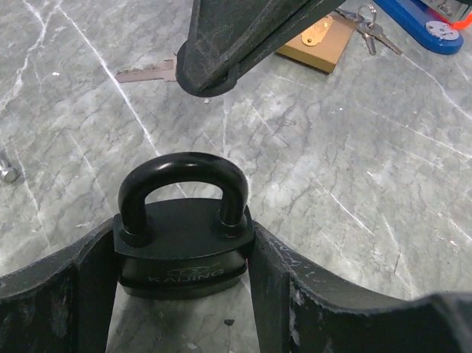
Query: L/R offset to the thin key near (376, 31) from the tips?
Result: 161 millimeters right
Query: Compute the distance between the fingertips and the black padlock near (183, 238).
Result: 28 millimeters
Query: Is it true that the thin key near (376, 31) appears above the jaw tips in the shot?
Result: yes
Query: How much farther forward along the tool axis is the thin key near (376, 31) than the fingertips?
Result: 212 millimeters
